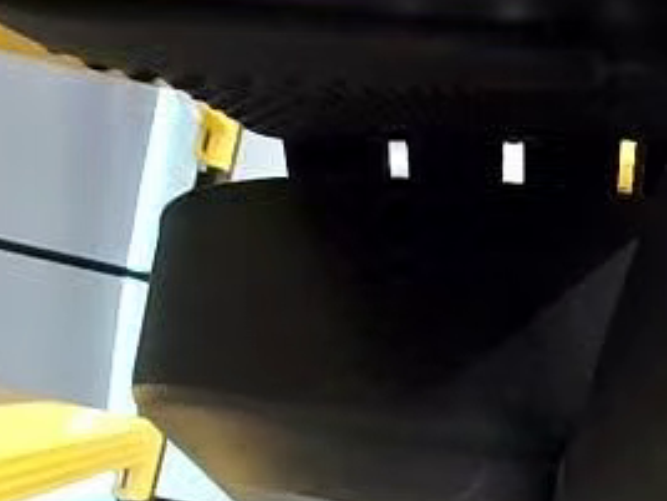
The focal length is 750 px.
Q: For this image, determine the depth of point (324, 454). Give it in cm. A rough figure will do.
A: Maybe 10 centimeters.
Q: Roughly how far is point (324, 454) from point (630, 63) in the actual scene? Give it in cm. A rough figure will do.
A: It comes to 7 centimeters.
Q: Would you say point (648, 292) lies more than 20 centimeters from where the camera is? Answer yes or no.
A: No.
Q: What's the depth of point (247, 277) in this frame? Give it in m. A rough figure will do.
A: I'd say 0.11 meters.
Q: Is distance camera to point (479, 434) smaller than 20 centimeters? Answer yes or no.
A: Yes.
